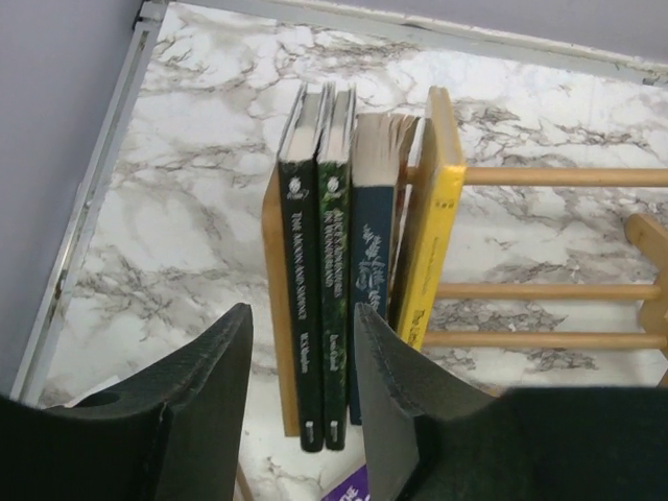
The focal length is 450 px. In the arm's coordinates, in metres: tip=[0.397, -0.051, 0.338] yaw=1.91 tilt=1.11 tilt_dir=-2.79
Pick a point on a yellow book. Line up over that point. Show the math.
Yellow book: pixel (438, 180)
Spot straight below the gripper: (314, 334)
Error right in the image ≈ 0.059 m
Error up in the image ≈ 0.064 m
Image right, in the arm's axes = (cos(yaw), sin(yaw)) = (cos(1.91), sin(1.91)) = (-0.333, 0.943)
Image up, in the arm's axes = (-sin(yaw), cos(yaw)) = (-0.943, -0.333)
Move = error right · image right + error up · image up = 0.059 · (-0.333, 0.943) + 0.064 · (-0.943, -0.333) = (-0.080, 0.034) m
New position = tip + move = (0.397, -0.051) + (-0.080, 0.034) = (0.317, -0.017) m
Length of the move = √((-0.080)² + 0.034²) = 0.087 m
Lined up before the move (within 0.02 m)? 0.087 ≥ 0.02, so no
